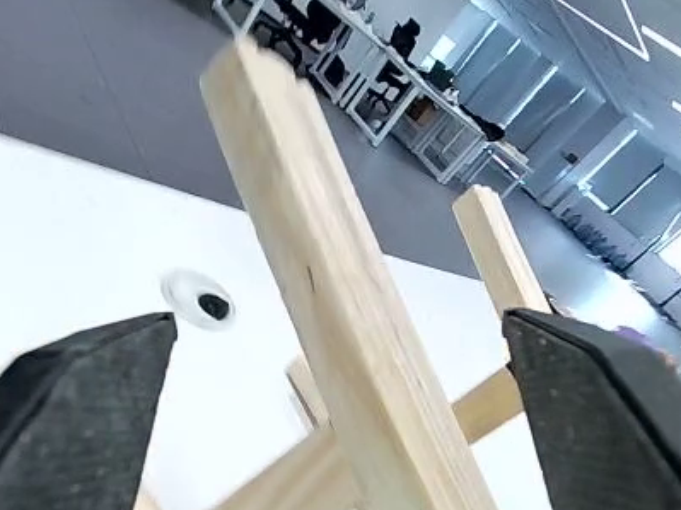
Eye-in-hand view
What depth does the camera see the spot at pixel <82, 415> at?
70 mm
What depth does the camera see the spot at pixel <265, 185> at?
124 mm
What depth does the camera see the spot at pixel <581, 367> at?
67 mm
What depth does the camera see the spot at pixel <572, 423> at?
68 mm
